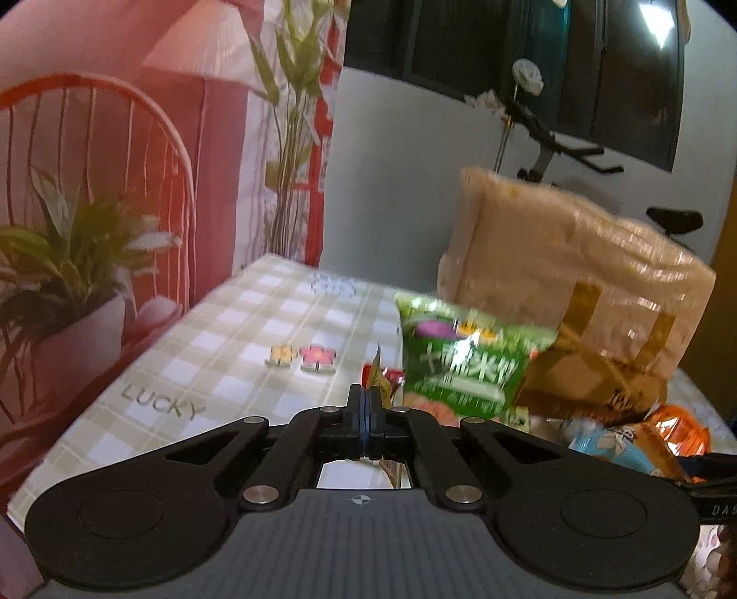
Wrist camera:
Depth-wise, of the checked tablecloth near (221, 369) and the exercise bike near (553, 138), the nearer is the checked tablecloth.
The camera depth at pixel (580, 252) is 0.251 meters.
distance from pixel (580, 252) to the exercise bike near (553, 138) is roughly 1.115 meters
As the crow flies, the checked tablecloth near (221, 369) to pixel (252, 207) is 0.349 meters.
The picture puts pixel (349, 143) at a depth of 1.123 meters.
In the depth comparison of pixel (474, 179) and pixel (252, 207), the closer one is pixel (474, 179).
When pixel (432, 181) and pixel (442, 471) are compared by camera distance, the farther is pixel (432, 181).
Looking through the camera, pixel (492, 133) is about 1.508 meters away.
